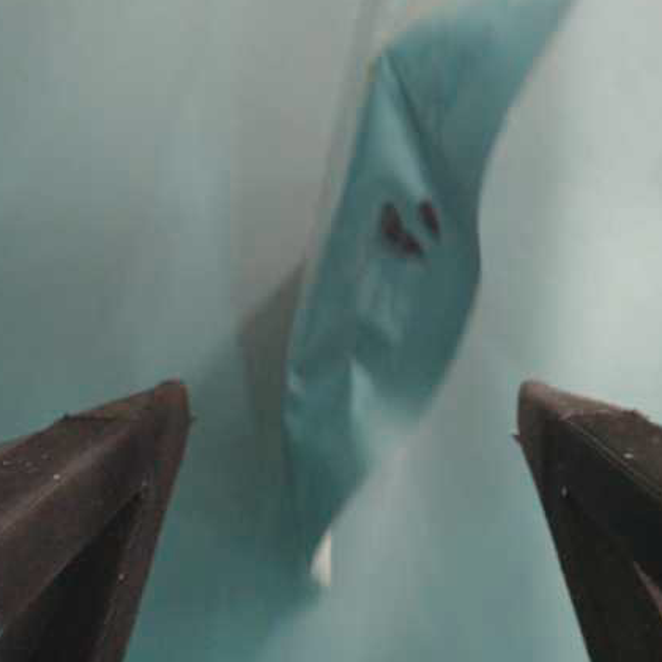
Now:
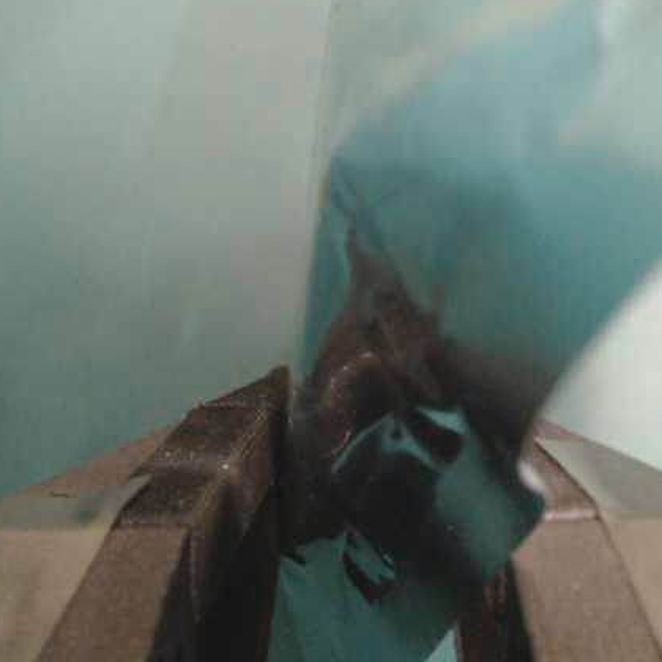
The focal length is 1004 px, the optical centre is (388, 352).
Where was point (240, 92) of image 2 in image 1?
[294, 142]
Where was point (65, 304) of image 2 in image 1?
[162, 285]
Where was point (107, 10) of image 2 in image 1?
[195, 78]
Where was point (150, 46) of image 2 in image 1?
[227, 105]
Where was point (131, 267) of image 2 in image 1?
[211, 261]
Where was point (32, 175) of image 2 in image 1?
[138, 193]
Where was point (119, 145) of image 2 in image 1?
[203, 175]
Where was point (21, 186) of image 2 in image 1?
[130, 200]
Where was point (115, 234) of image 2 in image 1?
[200, 237]
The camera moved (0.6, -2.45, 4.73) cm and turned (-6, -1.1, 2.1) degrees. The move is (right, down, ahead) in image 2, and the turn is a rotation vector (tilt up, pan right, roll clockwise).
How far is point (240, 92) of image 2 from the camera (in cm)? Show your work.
Match in image 1: (294, 142)
Lens distortion: small
Without the rotation = (294, 142) rotated by (6, 1.1, -2.1) degrees = (301, 33)
Parallax in x = 301 − 240 = 61 px
Pixels from centre = 301 − 388 = -87 px
Depth = (focal length × move right − pixels from centre × move ahead) / parallax = (1004 × 0.6 − (-87) × 4.73) / 61 = (602.4 − (-411.51)) / 61 = 1013.91 / 61 = 16.6 cm
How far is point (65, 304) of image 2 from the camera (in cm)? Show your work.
Match in image 1: (162, 285)
Lens distortion: small
Without the rotation = (162, 285) rotated by (6, 1.1, -2.1) degrees = (175, 187)
Parallax in y = 187 − 304 = -117 px
Pixels from centre = 187 − 352 = -165 px
Depth = (focal length × move down − pixels from centre × move ahead) / parallax = (1004 × (-2.45) − (-165) × 4.73) / (-117) = (-2459.8 − (-780.45)) / (-117) = -1679.35 / (-117) = 14.4 cm
